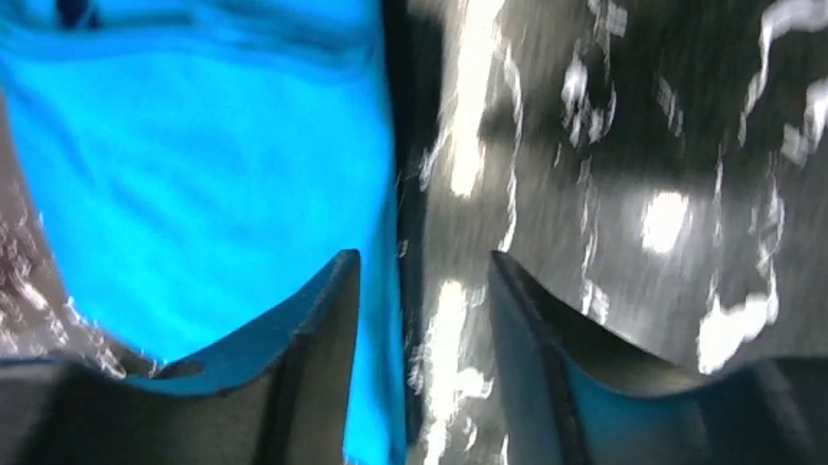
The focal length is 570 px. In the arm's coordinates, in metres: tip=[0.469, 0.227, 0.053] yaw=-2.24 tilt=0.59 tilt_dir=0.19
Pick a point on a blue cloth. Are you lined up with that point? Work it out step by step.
Blue cloth: pixel (203, 141)
Going straight down, the gripper lands at: (478, 197)
Gap right in the image ~ -0.093 m
Gap up in the image ~ 0.010 m
Image right, in the arm's axes = (cos(yaw), sin(yaw)) = (cos(-2.24), sin(-2.24)) = (-0.620, -0.784)
Image up, in the arm's axes = (-sin(yaw), cos(yaw)) = (0.784, -0.620)
Move = gap right * image right + gap up * image up = -0.093 * (-0.620, -0.784) + 0.010 * (0.784, -0.620) = (0.066, 0.067) m
Goal = tip + move = (0.469, 0.227) + (0.066, 0.067) = (0.535, 0.294) m
Distance to move = sqrt(0.066**2 + 0.067**2) = 0.094 m
Lined up (within 0.02 m)? 0.094 >= 0.02, so no
